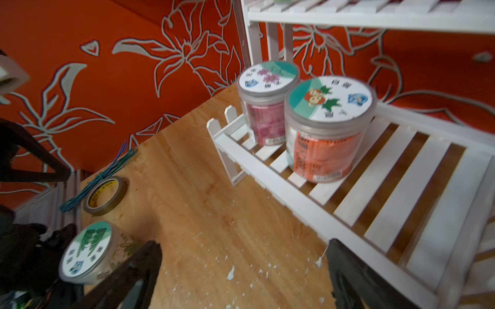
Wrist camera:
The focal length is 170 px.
does the gripper's pointing line pass within 5.1 centimeters of the pumpkin-lidded jar located at (x=329, y=98)
Return JSON.
Answer: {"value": false}
Give the two-axis move, ignoring depth, that centers the gripper on the pink-flower-lidded jar located at (x=267, y=80). (in centimetres) Roughly is fine. Return JSON. Use signs: + is right and down.
Answer: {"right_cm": 3, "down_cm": -6}
The pumpkin-lidded jar located at (x=329, y=98): how far in front of the fingers, along the direction the hand points? (in centimetres) Roughly is fine. Return JSON.
Answer: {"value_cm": 11}
At what distance from the camera does the pink-flower-lidded jar located at (x=267, y=80) appear? (in centimetres) Roughly is fine. Return JSON.
Answer: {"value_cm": 22}
